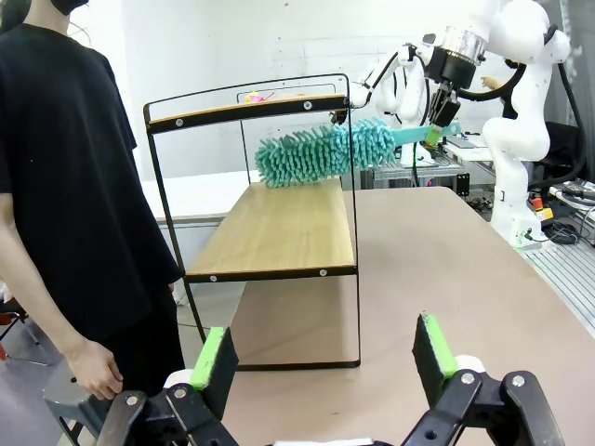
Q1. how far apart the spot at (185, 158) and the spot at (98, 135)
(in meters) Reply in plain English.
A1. Just about 2.043 m.

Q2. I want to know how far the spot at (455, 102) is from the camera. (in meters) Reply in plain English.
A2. Roughly 0.519 m from the viewpoint.

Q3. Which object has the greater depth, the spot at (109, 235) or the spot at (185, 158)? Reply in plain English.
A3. The more distant is the spot at (185, 158).

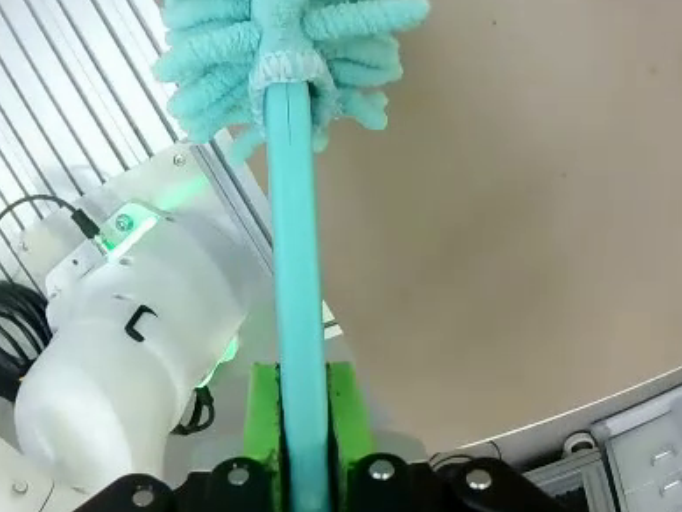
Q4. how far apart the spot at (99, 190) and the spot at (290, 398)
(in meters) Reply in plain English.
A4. Just about 0.506 m.

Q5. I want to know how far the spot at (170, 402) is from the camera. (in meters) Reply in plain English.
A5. Roughly 0.439 m from the viewpoint.

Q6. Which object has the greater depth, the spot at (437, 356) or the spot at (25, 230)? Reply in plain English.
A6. The more distant is the spot at (25, 230).

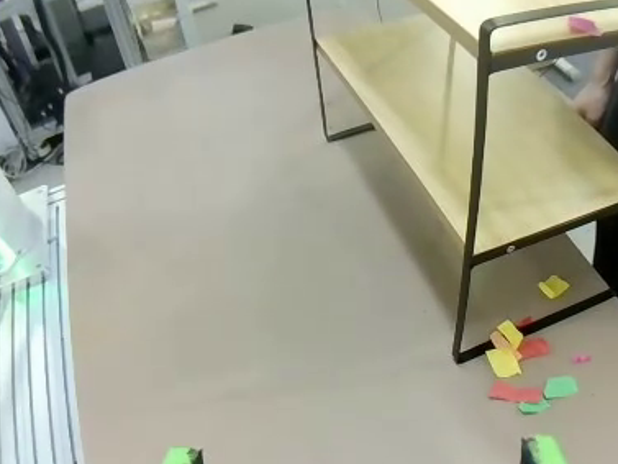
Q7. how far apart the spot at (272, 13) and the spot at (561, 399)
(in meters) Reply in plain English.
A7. Just about 2.771 m.

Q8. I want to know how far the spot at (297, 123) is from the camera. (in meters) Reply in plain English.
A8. Roughly 0.877 m from the viewpoint.

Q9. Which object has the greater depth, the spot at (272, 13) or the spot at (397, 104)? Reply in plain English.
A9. The more distant is the spot at (272, 13).

